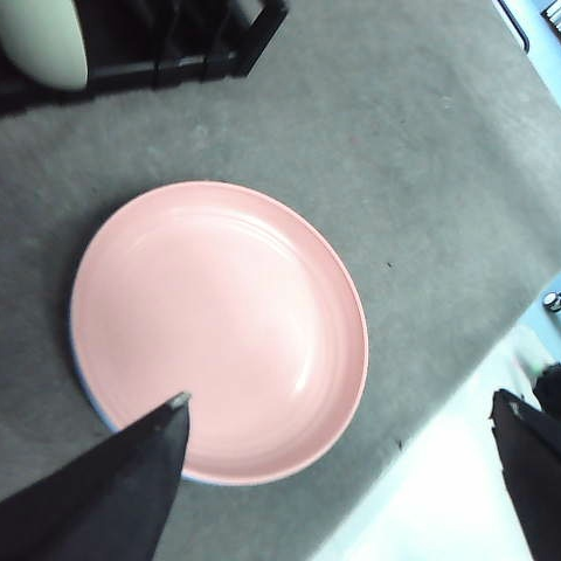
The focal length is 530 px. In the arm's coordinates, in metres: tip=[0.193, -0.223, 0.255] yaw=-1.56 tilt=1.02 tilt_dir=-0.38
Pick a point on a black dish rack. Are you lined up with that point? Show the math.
Black dish rack: at (144, 43)
Going straight down, the gripper lands at: (122, 529)
Offset right in the picture: about -0.059 m (measured in the arm's xy plane; from this camera angle, the point appears right of the landing spot)
Offset up in the picture: about 0.328 m
Picture right, in the arm's axes = (cos(yaw), sin(yaw)) = (cos(-1.56), sin(-1.56)) = (0.011, -1.000)
Picture up, in the arm's axes = (-sin(yaw), cos(yaw)) = (1.000, 0.011)
Move = offset right * picture right + offset up * picture up = -0.059 * (0.011, -1.000) + 0.328 * (1.000, 0.011) = (0.327, 0.063) m
Target = tip + move = (0.193, -0.223) + (0.327, 0.063) = (0.520, -0.160) m
Length of the move = sqrt(0.327^2 + 0.063^2) = 0.333 m
Lined up (within 0.02 m)? 0.333 >= 0.02, so no
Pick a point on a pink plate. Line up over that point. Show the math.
Pink plate: at (212, 295)
Going straight down, the gripper lands at: (122, 529)
Offset right in the picture: about 0.027 m
Offset up in the picture: about 0.148 m
Picture right, in the arm's axes = (cos(yaw), sin(yaw)) = (cos(-1.56), sin(-1.56)) = (0.011, -1.000)
Picture up, in the arm's axes = (-sin(yaw), cos(yaw)) = (1.000, 0.011)
Move = offset right * picture right + offset up * picture up = 0.027 * (0.011, -1.000) + 0.148 * (1.000, 0.011) = (0.148, -0.025) m
Target = tip + move = (0.193, -0.223) + (0.148, -0.025) = (0.341, -0.248) m
Length of the move = sqrt(0.148^2 + (-0.025)^2) = 0.150 m
Lined up already (within 0.02 m)? 0.150 >= 0.02, so no
